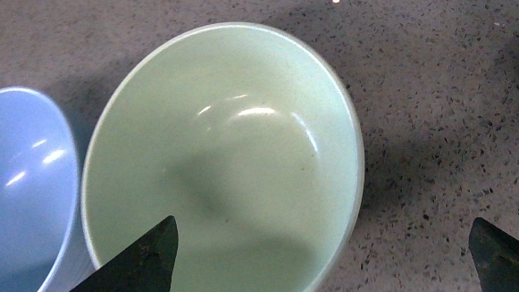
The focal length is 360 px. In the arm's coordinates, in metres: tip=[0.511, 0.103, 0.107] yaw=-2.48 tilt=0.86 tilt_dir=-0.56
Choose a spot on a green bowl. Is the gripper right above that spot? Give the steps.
Green bowl: pixel (223, 178)
Where the gripper would land: (358, 233)
Offset right in the picture ≈ -0.070 m
Offset up in the picture ≈ 0.028 m
Picture right, in the arm's axes = (cos(yaw), sin(yaw)) = (cos(-2.48), sin(-2.48)) = (-0.789, -0.614)
Picture up, in the arm's axes = (-sin(yaw), cos(yaw)) = (0.614, -0.789)
Move = offset right × picture right + offset up × picture up = -0.070 × (-0.789, -0.614) + 0.028 × (0.614, -0.789) = (0.072, 0.021) m
New position = tip + move = (0.511, 0.103) + (0.072, 0.021) = (0.583, 0.124) m
Distance to move = √(0.072² + 0.021²) = 0.075 m
Lined up (within 0.02 m)? 0.075 ≥ 0.02, so no
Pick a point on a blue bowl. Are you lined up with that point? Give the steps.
Blue bowl: pixel (31, 196)
Where the gripper would land: (358, 233)
Offset right in the picture ≈ -0.209 m
Offset up in the picture ≈ 0.021 m
Picture right, in the arm's axes = (cos(yaw), sin(yaw)) = (cos(-2.48), sin(-2.48)) = (-0.789, -0.614)
Picture up, in the arm's axes = (-sin(yaw), cos(yaw)) = (0.614, -0.789)
Move = offset right × picture right + offset up × picture up = -0.209 × (-0.789, -0.614) + 0.021 × (0.614, -0.789) = (0.178, 0.112) m
New position = tip + move = (0.511, 0.103) + (0.178, 0.112) = (0.689, 0.215) m
Distance to move = √(0.178² + 0.112²) = 0.210 m
Lined up (within 0.02 m)? 0.210 ≥ 0.02, so no
